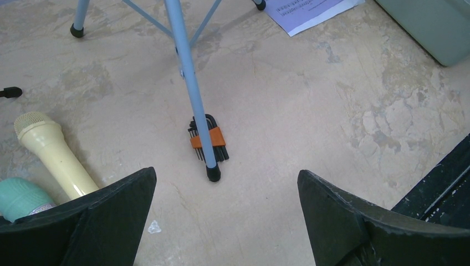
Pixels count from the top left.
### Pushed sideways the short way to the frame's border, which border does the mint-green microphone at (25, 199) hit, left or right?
left

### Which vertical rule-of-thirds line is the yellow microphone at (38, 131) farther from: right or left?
right

